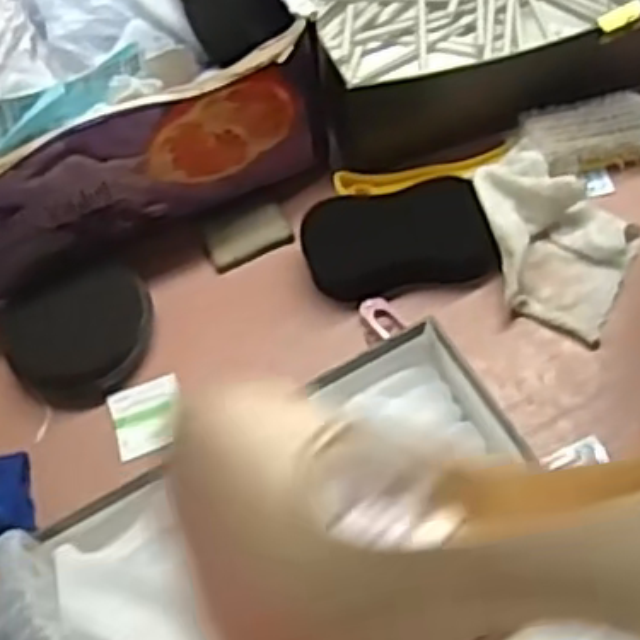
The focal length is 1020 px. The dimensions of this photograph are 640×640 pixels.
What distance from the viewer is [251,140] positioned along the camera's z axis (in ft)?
2.197

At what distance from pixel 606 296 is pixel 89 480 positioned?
13.50 inches

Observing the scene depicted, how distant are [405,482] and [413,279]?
0.340m

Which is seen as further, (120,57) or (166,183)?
(166,183)

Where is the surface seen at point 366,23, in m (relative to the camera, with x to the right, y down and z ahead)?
(0.036, -0.233, 0.777)

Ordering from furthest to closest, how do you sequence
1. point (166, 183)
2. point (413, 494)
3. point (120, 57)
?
point (166, 183) → point (120, 57) → point (413, 494)

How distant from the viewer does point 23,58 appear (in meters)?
0.633

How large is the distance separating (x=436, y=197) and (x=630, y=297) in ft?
0.468

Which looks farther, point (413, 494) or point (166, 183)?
point (166, 183)

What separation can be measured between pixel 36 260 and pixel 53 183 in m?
0.068

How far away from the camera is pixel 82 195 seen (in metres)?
0.646

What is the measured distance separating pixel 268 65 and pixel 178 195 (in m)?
0.129

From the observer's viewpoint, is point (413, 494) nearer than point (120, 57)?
Yes

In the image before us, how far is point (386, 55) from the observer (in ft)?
2.532

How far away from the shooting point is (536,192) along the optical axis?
66.2 cm

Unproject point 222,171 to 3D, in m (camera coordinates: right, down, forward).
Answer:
(-0.065, -0.100, 0.681)

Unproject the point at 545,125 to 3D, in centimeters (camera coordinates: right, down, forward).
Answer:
(15.6, -13.5, 69.0)

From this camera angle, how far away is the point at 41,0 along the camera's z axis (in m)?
0.622

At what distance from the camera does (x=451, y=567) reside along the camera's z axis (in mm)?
273

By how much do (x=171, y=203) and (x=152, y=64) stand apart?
0.106 metres

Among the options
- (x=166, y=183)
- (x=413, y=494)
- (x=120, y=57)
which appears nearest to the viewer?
(x=413, y=494)

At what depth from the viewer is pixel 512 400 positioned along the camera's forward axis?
63.5cm

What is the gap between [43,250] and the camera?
0.664 m
